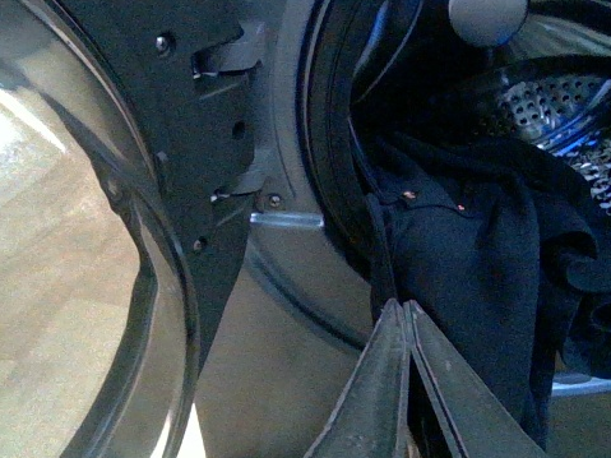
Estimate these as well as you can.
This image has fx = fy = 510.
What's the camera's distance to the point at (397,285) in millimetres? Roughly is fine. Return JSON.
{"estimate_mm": 358}
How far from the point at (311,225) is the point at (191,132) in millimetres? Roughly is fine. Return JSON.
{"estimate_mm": 144}
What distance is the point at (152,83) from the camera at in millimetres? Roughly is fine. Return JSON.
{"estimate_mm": 238}
